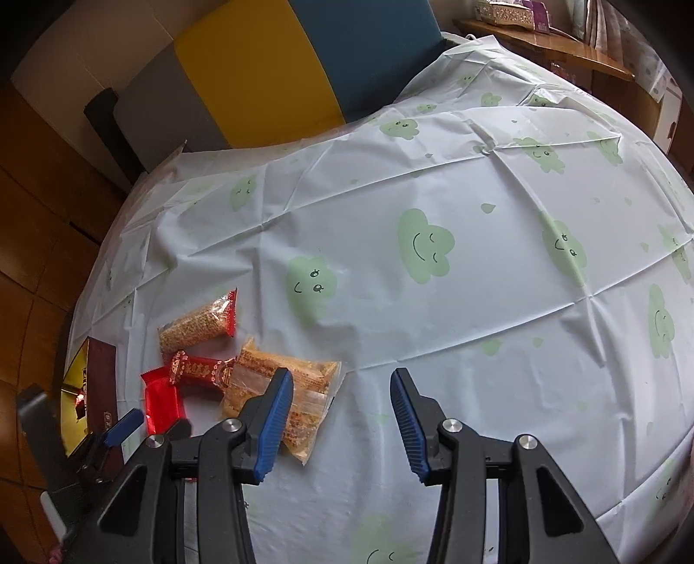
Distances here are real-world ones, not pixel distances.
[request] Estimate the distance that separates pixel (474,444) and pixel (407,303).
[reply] approx. 12.7 centimetres
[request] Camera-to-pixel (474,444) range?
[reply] approx. 6.4 centimetres
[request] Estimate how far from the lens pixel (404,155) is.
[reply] approx. 24.2 centimetres
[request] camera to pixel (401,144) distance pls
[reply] approx. 25.0 centimetres
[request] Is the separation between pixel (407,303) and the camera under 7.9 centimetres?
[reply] nope
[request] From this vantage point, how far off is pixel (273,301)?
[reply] approx. 22.2 centimetres
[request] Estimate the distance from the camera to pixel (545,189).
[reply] approx. 17.4 centimetres
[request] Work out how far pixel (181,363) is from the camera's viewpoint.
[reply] approx. 20.9 centimetres
